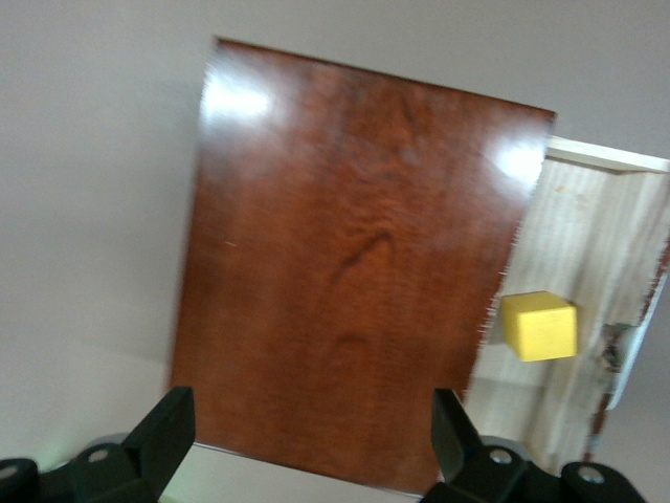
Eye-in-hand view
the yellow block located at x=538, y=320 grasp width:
6.5 cm.
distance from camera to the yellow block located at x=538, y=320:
36.4 cm.
